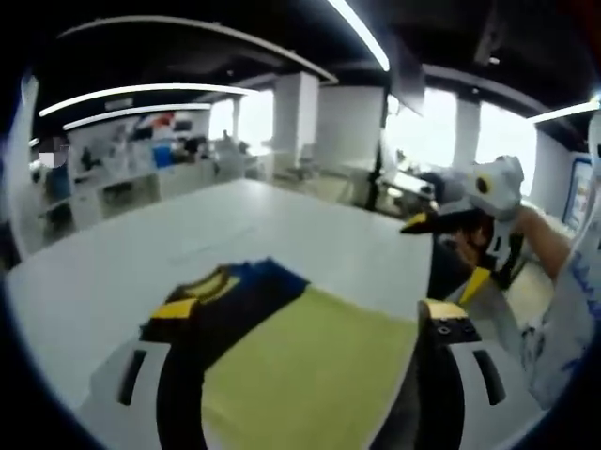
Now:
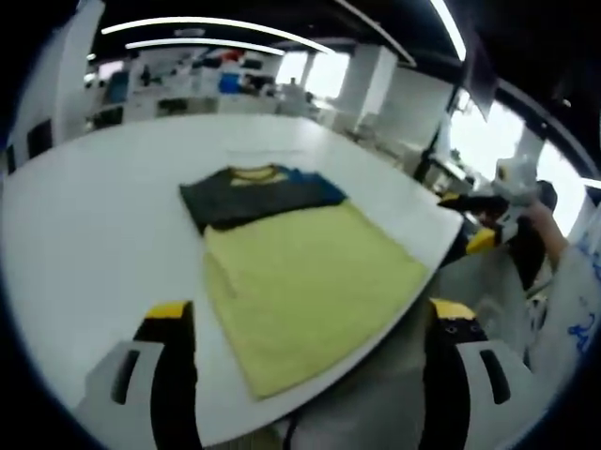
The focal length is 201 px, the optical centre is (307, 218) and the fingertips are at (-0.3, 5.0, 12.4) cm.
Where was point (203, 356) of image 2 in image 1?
out of view
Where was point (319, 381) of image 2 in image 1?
out of view
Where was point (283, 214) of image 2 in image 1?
[249, 332]
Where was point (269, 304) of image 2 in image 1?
[269, 432]
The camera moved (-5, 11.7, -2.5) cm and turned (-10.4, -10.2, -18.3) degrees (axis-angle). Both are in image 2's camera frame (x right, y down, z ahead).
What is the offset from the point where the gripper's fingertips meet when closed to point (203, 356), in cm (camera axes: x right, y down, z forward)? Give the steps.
Same point in image 1: out of view, so can't triangulate
Depth by eye ≈ 14.8 cm
Right of the camera ≈ -10.7 cm
Down from the camera ≈ 14.2 cm
From the fingertips = (right, down, depth) - fingertips = (-10.7, 14.2, 14.8) - (-0.3, 5.0, 12.4) = (-10.4, 9.2, 2.4) cm
Would closing now pinch that exact spot? no
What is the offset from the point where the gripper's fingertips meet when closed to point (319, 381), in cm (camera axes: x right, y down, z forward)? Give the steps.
Same point in image 1: out of view, so can't triangulate
Depth by eye ≈ 16.0 cm
Right of the camera ≈ 1.3 cm
Down from the camera ≈ 17.2 cm
From the fingertips = (right, down, depth) - fingertips = (1.3, 17.2, 16.0) - (-0.3, 5.0, 12.4) = (1.6, 12.2, 3.6) cm
Would closing now pinch that exact spot? no
